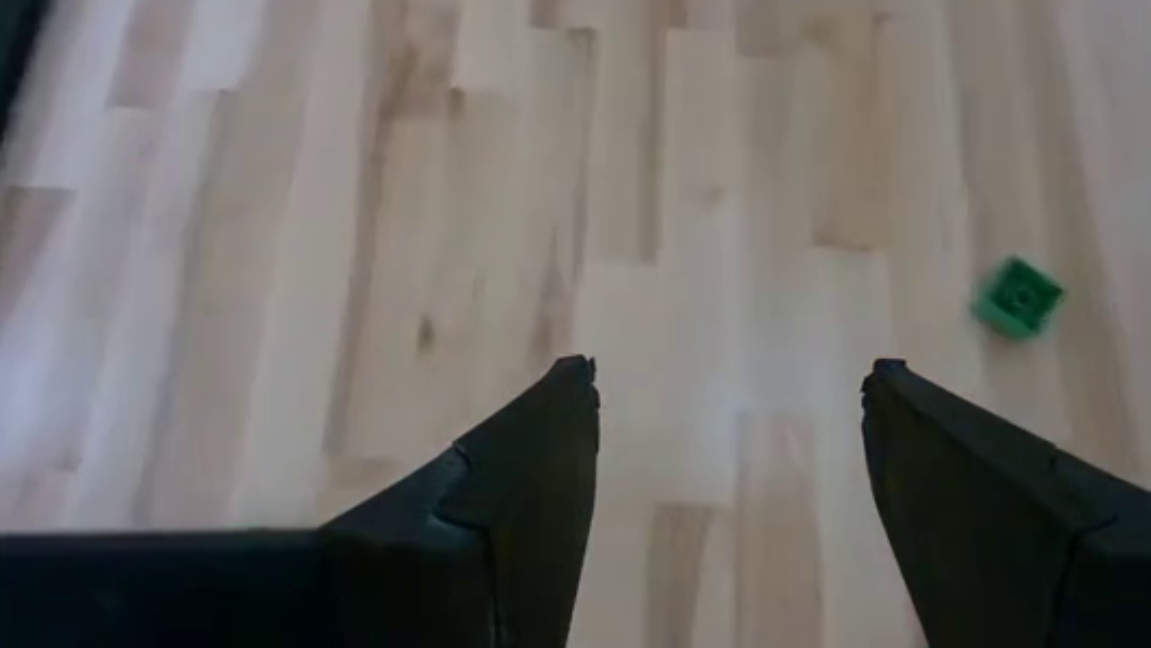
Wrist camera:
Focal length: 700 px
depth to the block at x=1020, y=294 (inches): 14.5
